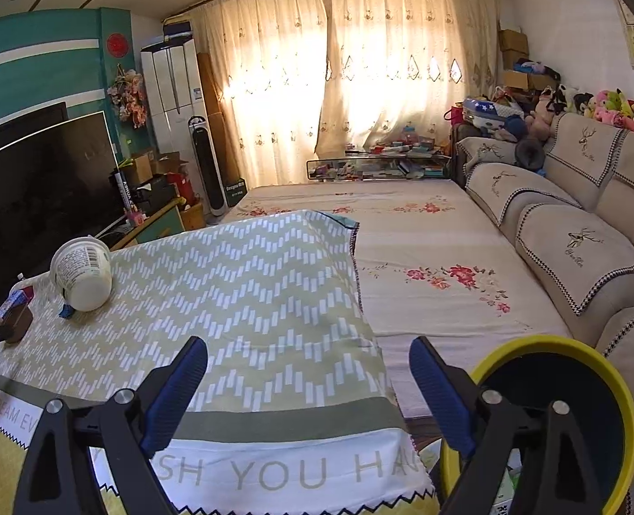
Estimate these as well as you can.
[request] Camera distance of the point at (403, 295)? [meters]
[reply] 0.98 m from the camera.
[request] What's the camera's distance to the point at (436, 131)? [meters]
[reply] The depth is 2.26 m.
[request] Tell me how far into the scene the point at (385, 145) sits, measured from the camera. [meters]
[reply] Depth: 2.37 m.
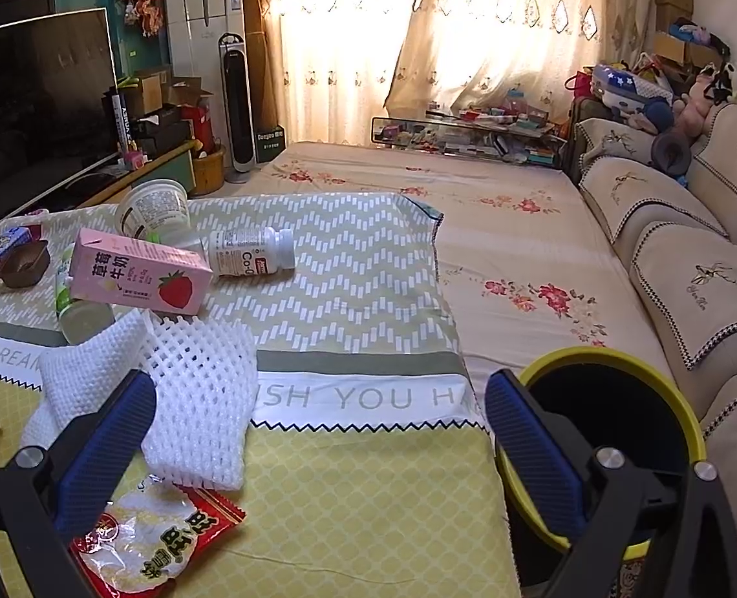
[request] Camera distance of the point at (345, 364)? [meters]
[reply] 0.31 m from the camera.
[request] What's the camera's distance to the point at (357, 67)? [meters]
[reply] The depth is 2.43 m.
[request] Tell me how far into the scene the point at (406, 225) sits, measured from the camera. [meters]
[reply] Depth: 0.45 m.
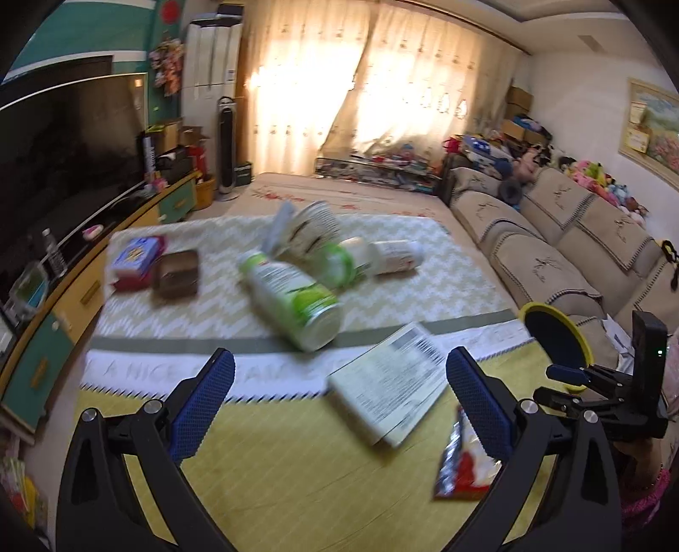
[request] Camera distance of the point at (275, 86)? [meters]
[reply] 2.07 m from the camera.
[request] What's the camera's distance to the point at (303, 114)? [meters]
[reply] The depth is 2.29 m.
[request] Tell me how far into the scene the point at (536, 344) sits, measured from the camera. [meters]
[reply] Depth: 0.30 m.
